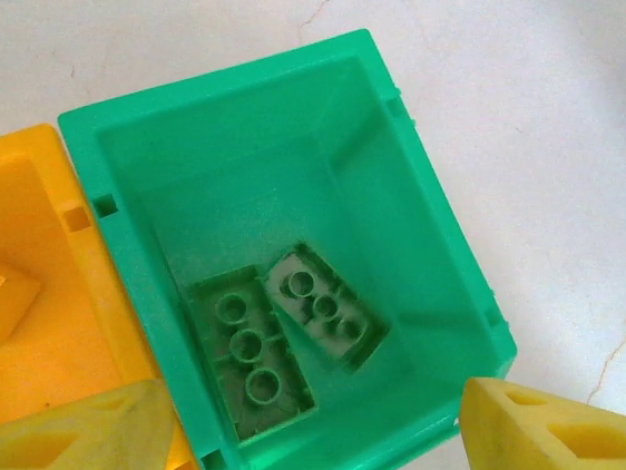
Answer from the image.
### Find the distance between the spot at pixel <561, 432> and the camera. [metres]
Roughly 0.069 meters

### Tell me how far into the scene the spot at pixel <145, 150> sits, measured from the camera. [metres]
Roughly 0.170 meters

### Find the distance between the spot at pixel <2, 27> and the spot at pixel <208, 258>. [metres]
Roughly 0.156 meters

### how far away is the spot at pixel <2, 27> from the camera in this shot
[metres]
Roughly 0.218 meters

